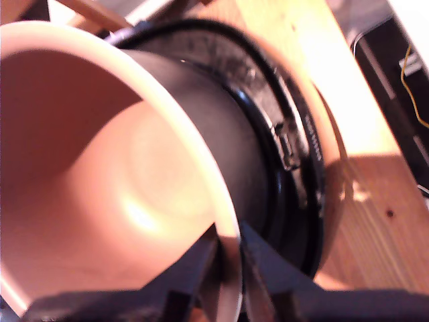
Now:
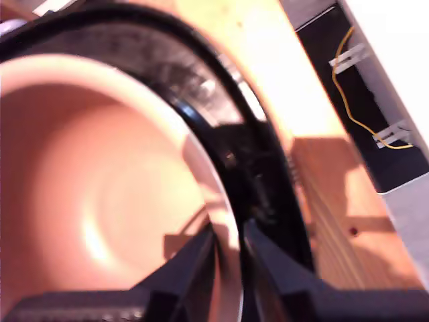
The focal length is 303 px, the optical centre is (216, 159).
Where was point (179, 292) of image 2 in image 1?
on the gripper
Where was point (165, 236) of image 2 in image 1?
hidden
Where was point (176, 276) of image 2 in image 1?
on the gripper
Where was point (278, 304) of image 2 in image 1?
on the gripper
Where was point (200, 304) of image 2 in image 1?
on the gripper
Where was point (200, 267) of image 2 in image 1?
on the gripper
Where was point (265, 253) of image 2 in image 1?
on the gripper
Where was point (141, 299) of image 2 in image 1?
on the gripper
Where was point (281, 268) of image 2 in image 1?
on the gripper
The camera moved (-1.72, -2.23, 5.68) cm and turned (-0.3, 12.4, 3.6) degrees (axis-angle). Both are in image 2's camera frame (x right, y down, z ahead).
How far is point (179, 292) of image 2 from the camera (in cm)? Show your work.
Same point in image 1: it moves with the camera, so can't triangulate
Depth by eye ≈ 7.8 cm
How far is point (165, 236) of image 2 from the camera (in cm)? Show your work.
Same point in image 1: hidden, so can't triangulate
Depth by eye ≈ 16.6 cm
